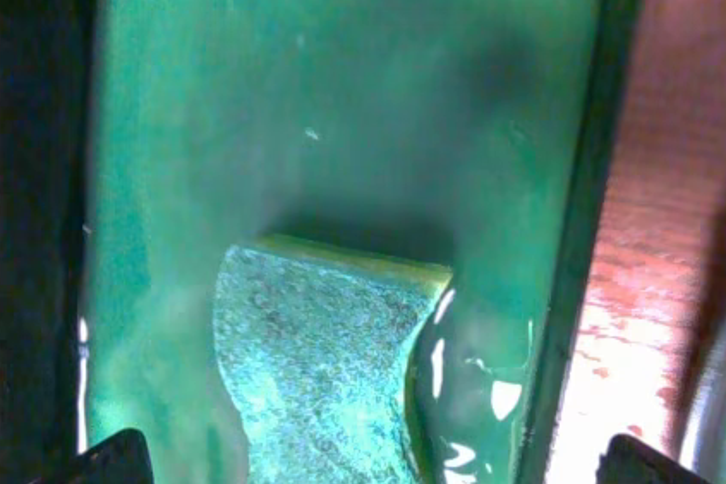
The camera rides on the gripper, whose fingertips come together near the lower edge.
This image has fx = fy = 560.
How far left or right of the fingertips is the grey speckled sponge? Estimate: 1.4 centimeters left.
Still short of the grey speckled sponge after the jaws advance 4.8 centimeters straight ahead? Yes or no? Yes.
